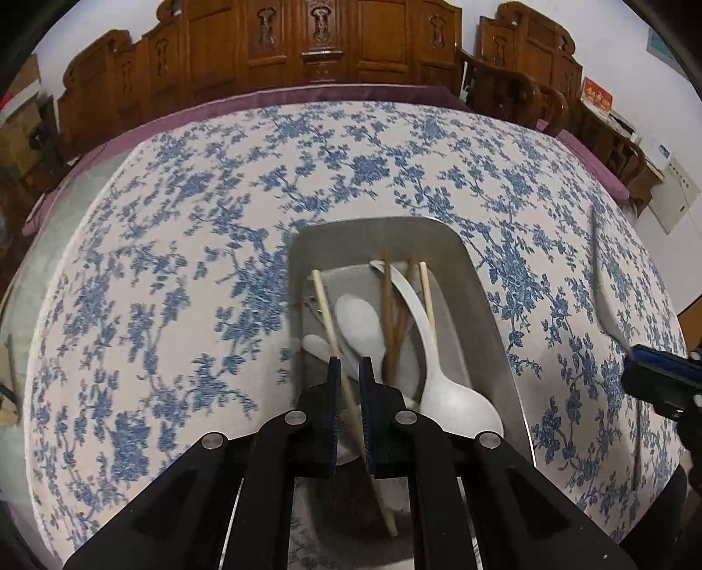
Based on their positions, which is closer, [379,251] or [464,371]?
[464,371]

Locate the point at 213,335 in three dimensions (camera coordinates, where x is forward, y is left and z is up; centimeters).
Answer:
(19.3, 10.8, -2.9)

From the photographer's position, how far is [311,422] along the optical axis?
7.9cm

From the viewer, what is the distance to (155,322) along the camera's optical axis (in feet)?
0.640

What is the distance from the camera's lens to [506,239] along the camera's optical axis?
257mm

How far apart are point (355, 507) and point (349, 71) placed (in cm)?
124.3

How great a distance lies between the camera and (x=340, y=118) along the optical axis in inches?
15.31

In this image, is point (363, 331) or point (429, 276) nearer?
point (363, 331)

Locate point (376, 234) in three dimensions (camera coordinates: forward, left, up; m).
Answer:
(0.198, -0.019, 0.048)

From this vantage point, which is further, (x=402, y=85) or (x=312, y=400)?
(x=402, y=85)

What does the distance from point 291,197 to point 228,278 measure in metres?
0.115

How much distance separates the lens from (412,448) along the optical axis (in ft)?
0.221

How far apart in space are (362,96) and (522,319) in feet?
2.933

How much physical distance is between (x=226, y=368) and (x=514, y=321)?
24.1 cm

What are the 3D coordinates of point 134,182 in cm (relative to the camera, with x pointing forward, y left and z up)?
(31.0, 35.9, 19.3)

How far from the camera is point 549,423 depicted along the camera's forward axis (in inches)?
6.31

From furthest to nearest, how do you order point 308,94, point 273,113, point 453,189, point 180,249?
point 308,94 > point 273,113 > point 453,189 > point 180,249

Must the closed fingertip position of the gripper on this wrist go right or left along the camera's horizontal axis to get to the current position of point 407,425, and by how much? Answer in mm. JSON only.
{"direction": "right", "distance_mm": 18}

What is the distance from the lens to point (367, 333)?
0.627 feet

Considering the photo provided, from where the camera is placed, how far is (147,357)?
0.586 feet

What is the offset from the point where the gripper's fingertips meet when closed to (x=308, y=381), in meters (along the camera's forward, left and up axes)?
(0.045, 0.028, -0.021)

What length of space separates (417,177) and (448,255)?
157 mm

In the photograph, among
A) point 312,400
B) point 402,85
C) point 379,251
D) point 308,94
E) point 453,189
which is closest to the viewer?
point 312,400

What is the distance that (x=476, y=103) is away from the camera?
724 millimetres

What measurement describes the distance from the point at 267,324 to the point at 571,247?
367mm

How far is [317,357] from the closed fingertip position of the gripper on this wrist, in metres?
0.058

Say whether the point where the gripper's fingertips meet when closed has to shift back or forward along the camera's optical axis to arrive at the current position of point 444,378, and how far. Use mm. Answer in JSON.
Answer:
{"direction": "forward", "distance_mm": 29}
